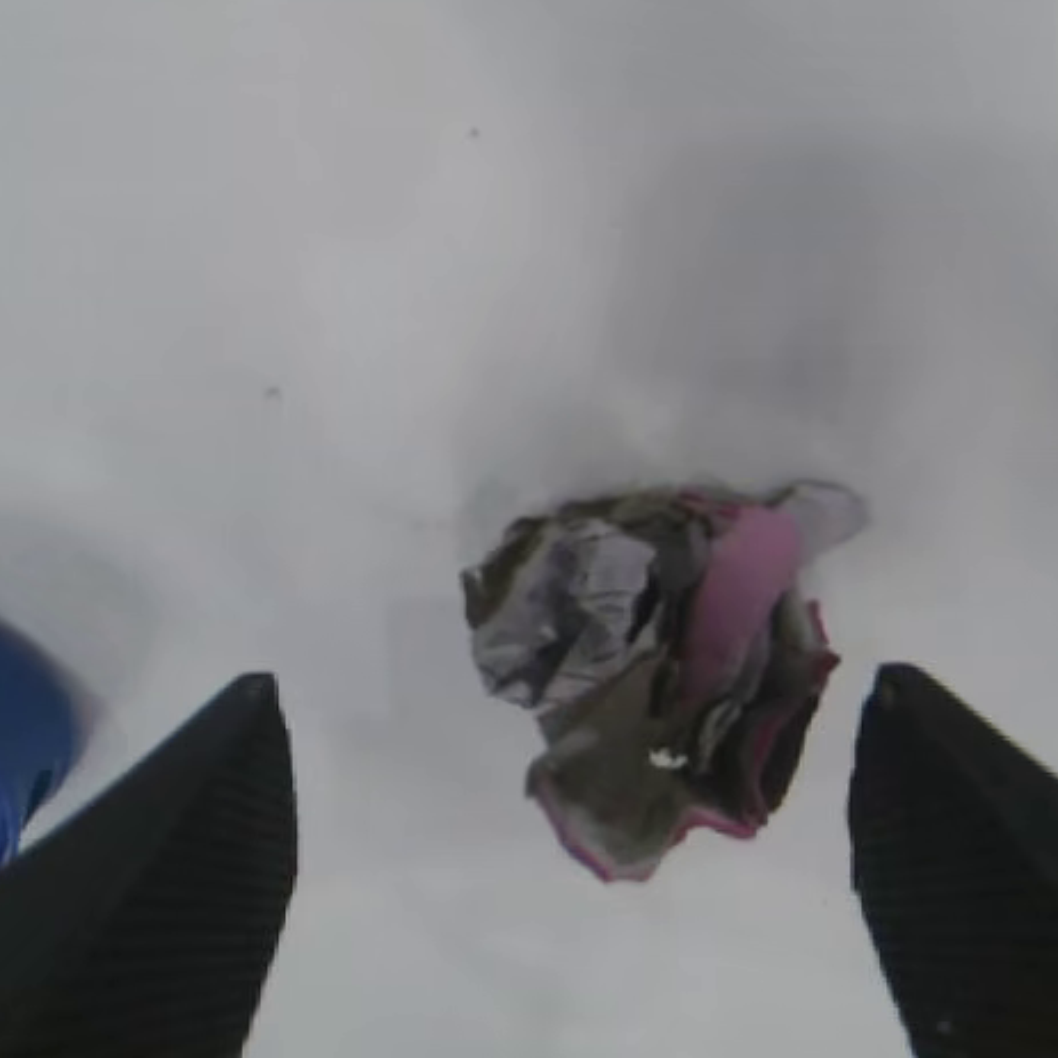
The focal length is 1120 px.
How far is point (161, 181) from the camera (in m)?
0.123
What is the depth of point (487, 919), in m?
0.166
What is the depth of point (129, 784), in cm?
9.3
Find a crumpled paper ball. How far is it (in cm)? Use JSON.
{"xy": [663, 661], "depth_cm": 11.7}
